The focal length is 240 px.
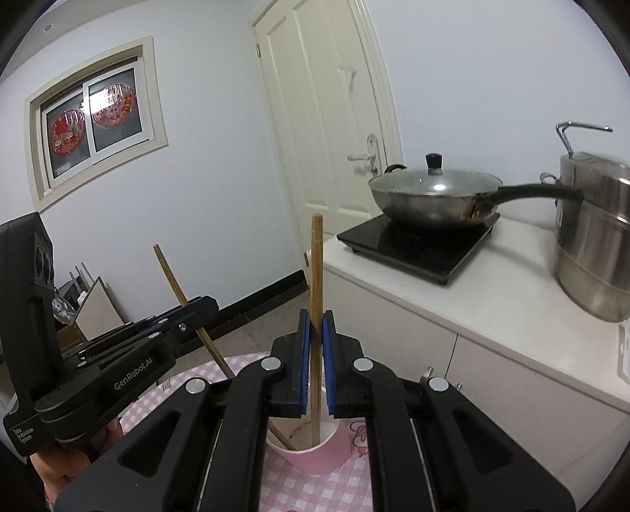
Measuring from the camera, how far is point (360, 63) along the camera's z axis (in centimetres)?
70.5

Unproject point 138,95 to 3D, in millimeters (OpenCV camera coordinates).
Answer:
(-1115, -1027, 979)

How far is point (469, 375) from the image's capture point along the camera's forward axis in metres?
0.296

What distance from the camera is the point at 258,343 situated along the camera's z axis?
1.422 metres

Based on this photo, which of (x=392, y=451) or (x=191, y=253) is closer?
(x=392, y=451)

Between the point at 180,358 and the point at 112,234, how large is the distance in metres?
0.926

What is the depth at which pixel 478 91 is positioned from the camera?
443 millimetres

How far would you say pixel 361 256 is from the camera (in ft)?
1.746

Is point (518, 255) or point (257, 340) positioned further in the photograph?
point (257, 340)

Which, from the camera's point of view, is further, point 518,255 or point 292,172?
point 292,172

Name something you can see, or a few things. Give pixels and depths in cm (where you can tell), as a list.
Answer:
- counter (492,311): 28.8 cm
- pan (435,197): 37.1 cm
- stove plate (417,246): 43.6 cm
- big pot (595,240)
- round pink cup (315,459): 17.0 cm
- door (327,114): 100.0 cm

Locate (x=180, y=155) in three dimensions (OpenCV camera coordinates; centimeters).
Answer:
(-80.1, -61.5, 122.4)

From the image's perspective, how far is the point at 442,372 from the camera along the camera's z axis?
353 millimetres

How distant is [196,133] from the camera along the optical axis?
123.3cm

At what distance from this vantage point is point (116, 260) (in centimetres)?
114.6

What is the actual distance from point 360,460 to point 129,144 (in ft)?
5.741

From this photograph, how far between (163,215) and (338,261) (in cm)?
124.3

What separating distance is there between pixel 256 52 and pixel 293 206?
1.195m
